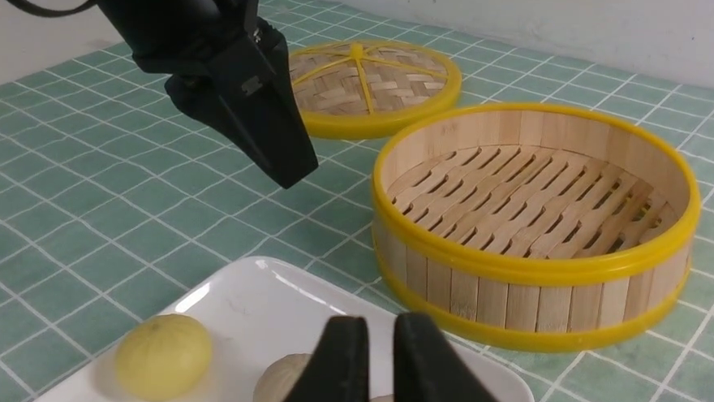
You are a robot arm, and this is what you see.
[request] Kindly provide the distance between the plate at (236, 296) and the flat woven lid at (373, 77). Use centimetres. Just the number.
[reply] 33.4
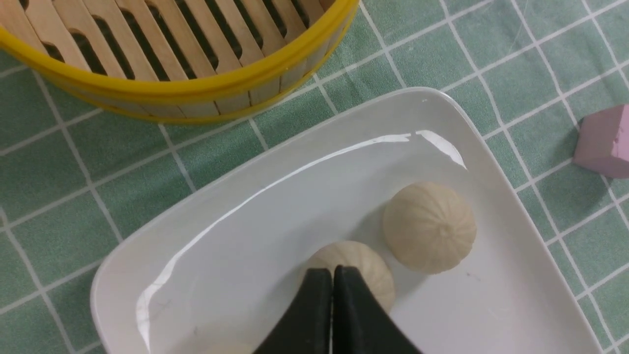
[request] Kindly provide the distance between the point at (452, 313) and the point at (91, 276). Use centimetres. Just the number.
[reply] 20.5
